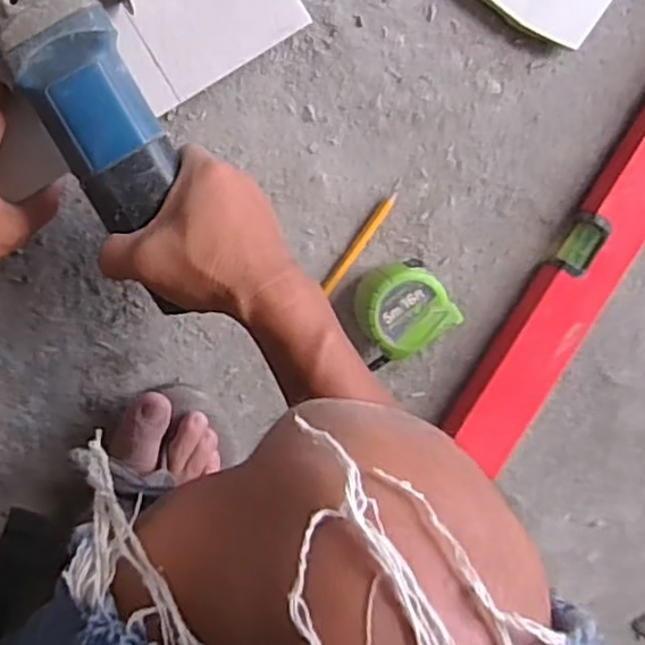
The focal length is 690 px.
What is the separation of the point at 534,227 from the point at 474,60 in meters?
0.140

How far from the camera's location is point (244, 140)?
506 mm

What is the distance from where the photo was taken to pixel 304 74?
19.88 inches

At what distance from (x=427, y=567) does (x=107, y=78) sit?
1.005 feet

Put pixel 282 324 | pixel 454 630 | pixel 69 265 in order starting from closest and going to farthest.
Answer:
1. pixel 454 630
2. pixel 282 324
3. pixel 69 265

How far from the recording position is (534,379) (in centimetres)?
59.1

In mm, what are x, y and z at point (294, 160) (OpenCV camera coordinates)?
(-22, -125, 518)

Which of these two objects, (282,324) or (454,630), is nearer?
(454,630)

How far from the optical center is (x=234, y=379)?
0.555 meters

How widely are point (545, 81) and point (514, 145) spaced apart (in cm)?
5.5

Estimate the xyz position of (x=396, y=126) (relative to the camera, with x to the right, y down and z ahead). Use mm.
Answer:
(56, -154, 531)

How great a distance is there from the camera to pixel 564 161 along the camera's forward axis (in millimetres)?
571

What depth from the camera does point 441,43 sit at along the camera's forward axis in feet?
1.712

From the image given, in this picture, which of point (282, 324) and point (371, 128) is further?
point (371, 128)

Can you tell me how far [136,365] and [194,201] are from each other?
0.181 meters

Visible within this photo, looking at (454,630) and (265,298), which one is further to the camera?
(265,298)

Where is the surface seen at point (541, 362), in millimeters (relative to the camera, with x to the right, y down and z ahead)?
(160, 21, 588)

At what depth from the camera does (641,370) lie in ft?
2.080

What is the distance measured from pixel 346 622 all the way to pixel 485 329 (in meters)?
0.421

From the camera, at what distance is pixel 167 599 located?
0.217m

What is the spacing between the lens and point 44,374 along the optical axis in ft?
1.685

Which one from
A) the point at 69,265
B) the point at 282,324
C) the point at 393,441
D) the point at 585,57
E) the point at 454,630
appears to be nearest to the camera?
the point at 454,630

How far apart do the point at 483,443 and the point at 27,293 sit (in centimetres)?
35.7
